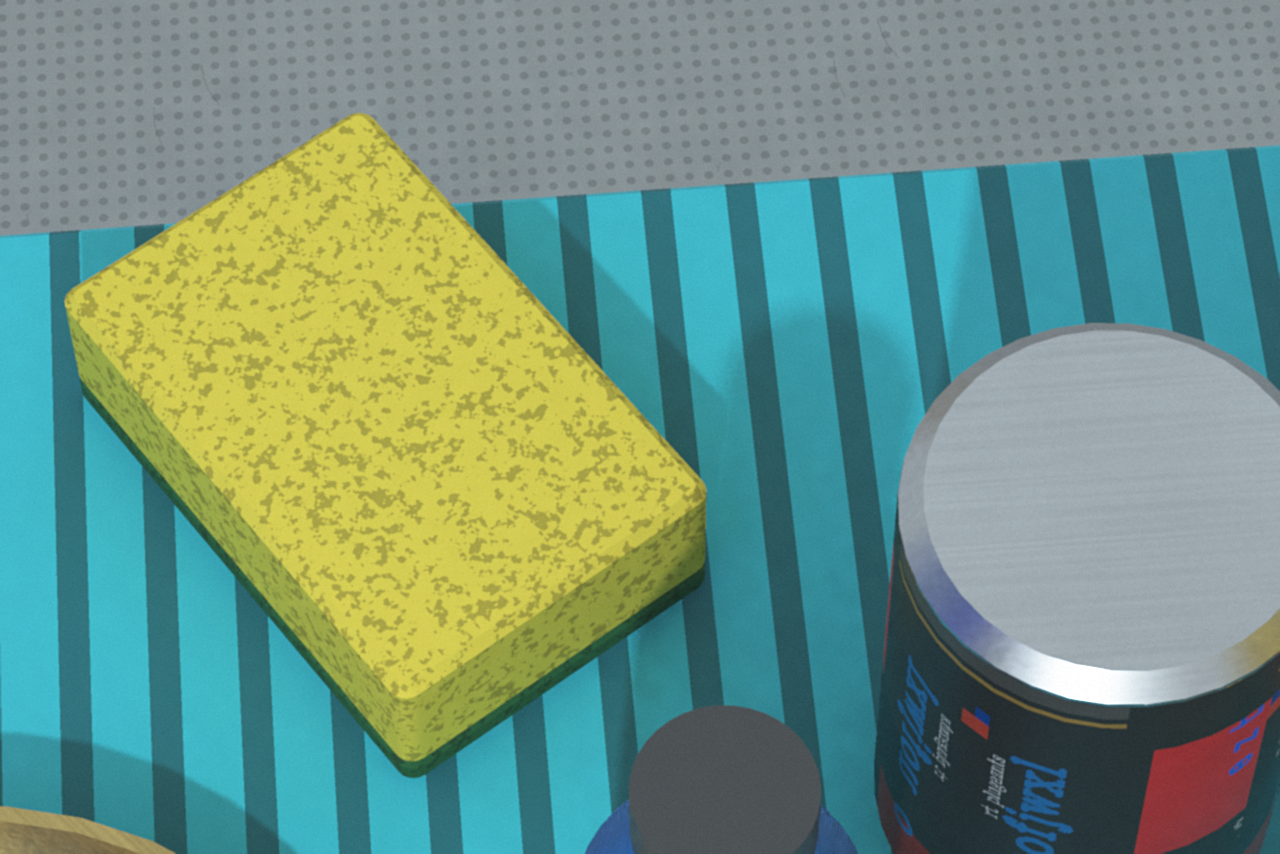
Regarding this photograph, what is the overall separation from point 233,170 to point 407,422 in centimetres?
114.3

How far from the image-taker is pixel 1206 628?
779mm

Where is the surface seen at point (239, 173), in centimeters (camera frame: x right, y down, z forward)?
(-17.0, -10.8, 201.6)

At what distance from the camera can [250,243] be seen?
2.978 ft

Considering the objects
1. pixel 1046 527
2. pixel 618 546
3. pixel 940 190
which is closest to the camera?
pixel 1046 527

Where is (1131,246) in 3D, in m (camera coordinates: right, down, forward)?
(0.098, -0.036, 0.949)

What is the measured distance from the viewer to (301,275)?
90.4 centimetres

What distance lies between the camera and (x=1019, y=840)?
826 millimetres

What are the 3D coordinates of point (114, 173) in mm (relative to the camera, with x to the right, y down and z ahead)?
(-224, -108, 2016)

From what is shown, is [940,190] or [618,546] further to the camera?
[940,190]

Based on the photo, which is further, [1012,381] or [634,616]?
[634,616]

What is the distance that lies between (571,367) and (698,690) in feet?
0.216

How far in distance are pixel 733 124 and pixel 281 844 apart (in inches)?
46.09

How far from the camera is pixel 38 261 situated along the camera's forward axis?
0.948 metres

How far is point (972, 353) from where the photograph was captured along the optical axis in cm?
93.6

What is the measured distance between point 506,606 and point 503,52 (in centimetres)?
119.8

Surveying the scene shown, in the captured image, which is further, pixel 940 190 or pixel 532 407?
pixel 940 190

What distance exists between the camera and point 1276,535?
0.788 metres

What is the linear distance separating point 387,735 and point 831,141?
1.165m

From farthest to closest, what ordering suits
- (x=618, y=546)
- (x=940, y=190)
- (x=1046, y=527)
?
(x=940, y=190), (x=618, y=546), (x=1046, y=527)

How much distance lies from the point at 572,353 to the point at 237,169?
113.8cm

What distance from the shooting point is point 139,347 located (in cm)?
89.6

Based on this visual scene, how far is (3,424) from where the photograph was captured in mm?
928
